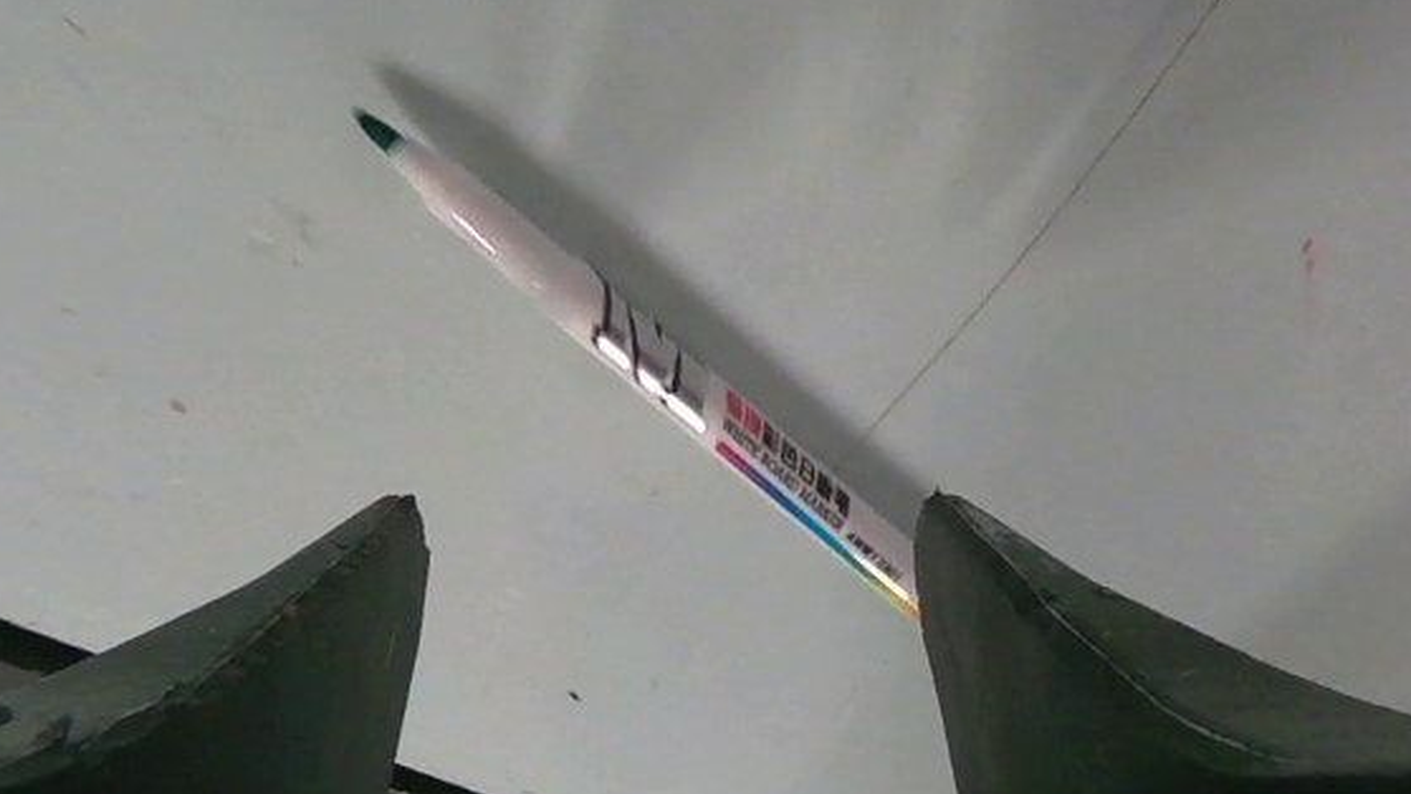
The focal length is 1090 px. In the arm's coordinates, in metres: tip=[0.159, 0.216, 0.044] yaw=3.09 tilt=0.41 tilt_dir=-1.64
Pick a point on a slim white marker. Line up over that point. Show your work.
Slim white marker: pixel (575, 294)
Spot straight below the gripper: (672, 411)
Offset right in the image ≈ -0.015 m
Offset up in the image ≈ 0.020 m
Image right, in the arm's axes = (cos(yaw), sin(yaw)) = (cos(3.09), sin(3.09)) = (-0.999, 0.052)
Image up, in the arm's axes = (-sin(yaw), cos(yaw)) = (-0.052, -0.999)
Move = offset right * image right + offset up * image up = -0.015 * (-0.999, 0.052) + 0.020 * (-0.052, -0.999) = (0.014, -0.021) m
Target = tip + move = (0.159, 0.216) + (0.014, -0.021) = (0.173, 0.195) m
Length of the move = sqrt(0.014^2 + (-0.021)^2) = 0.025 m
Already lined up (within 0.02 m)? 0.025 >= 0.02, so no
